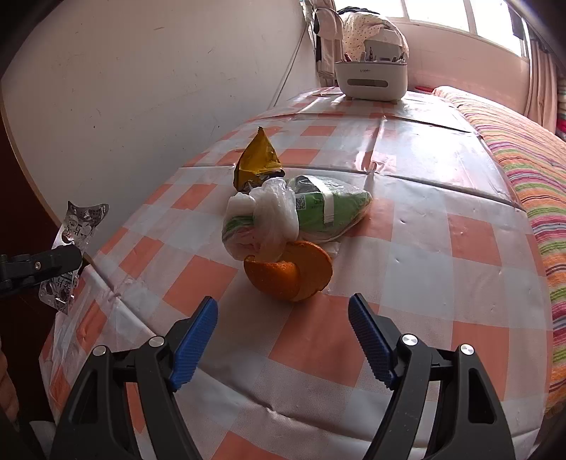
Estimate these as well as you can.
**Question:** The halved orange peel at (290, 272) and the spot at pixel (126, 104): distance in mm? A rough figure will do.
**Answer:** Somewhere around 580 millimeters.

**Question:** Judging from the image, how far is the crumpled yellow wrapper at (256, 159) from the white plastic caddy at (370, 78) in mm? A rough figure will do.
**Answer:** Roughly 444 millimeters.

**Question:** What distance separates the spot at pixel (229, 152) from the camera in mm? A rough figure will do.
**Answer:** It's about 370 millimeters away.

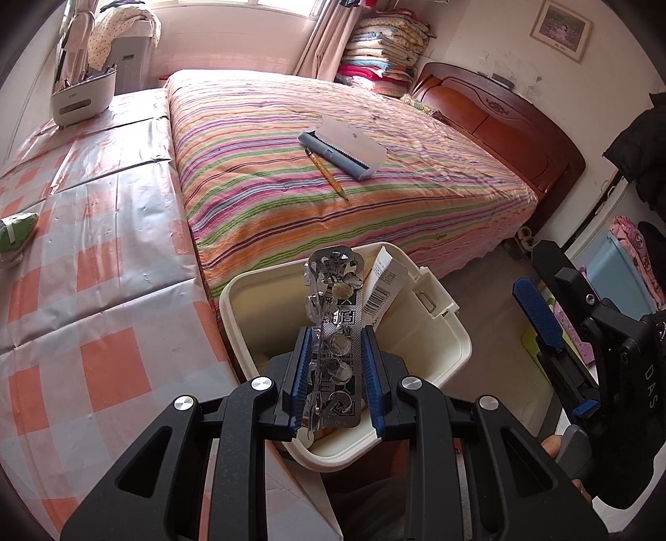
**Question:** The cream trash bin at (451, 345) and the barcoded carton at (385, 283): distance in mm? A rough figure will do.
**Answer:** Somewhere around 109 millimeters.

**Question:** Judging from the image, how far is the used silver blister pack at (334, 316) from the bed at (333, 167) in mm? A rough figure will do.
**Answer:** Roughly 341 millimeters.

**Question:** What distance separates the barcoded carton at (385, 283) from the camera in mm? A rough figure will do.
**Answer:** It's about 255 millimeters away.

